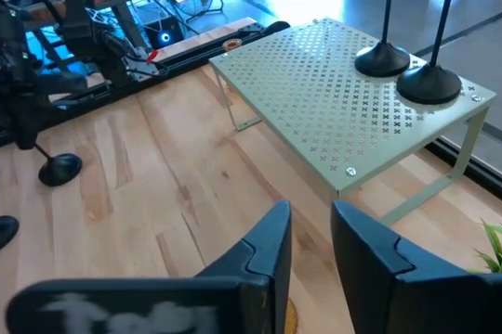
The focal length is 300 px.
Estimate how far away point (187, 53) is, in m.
0.764
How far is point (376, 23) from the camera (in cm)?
260.5
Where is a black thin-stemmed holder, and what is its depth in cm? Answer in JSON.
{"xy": [429, 84], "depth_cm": 31.8}
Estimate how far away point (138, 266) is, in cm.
39.0
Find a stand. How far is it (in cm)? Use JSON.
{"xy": [59, 171], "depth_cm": 51.5}
